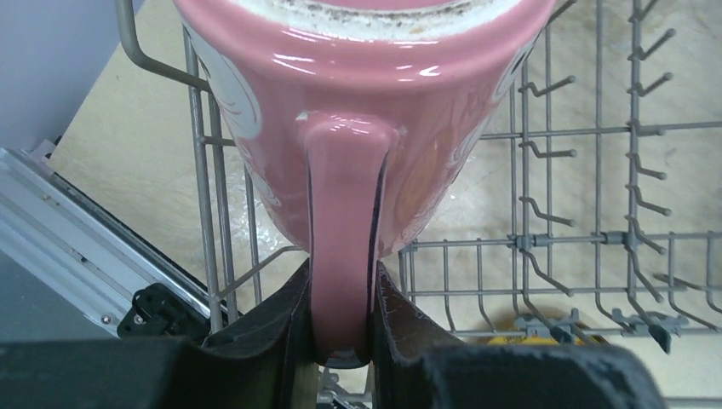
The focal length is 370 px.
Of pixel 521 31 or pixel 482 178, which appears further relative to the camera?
pixel 482 178

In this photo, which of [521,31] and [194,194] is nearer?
[521,31]

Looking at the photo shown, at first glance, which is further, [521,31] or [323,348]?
[323,348]

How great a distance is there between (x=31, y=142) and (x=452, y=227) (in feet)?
1.436

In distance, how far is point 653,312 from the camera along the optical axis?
1.105ft

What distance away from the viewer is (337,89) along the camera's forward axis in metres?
0.074

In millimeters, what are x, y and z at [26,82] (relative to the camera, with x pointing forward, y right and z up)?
(327, -304, 111)

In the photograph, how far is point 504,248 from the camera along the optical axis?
0.346 m

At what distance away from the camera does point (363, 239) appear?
9.1cm

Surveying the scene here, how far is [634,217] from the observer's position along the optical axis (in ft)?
1.078

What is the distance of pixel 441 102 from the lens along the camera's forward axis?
0.262 feet

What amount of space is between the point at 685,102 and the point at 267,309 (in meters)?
0.399

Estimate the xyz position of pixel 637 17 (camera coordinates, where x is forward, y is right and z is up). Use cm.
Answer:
(31.4, 23.5, 16.3)

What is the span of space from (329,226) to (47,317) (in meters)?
0.444

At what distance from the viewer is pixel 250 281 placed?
1.204ft

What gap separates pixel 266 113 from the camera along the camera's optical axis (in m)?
0.085

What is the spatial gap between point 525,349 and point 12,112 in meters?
0.471
